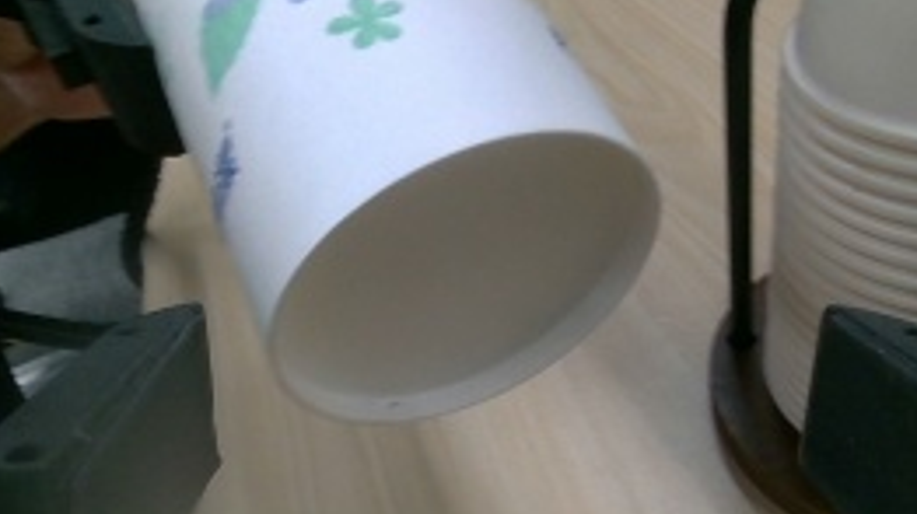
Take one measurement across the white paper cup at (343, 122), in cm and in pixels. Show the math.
Real size ≈ 4.6 cm
Opposite edges: (208, 177), (555, 36)
Size in the image = √((555 − 208)² + (177 − 36)²) = 375 px
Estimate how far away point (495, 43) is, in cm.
8.5
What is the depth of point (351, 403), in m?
0.103
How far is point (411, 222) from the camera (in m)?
0.084
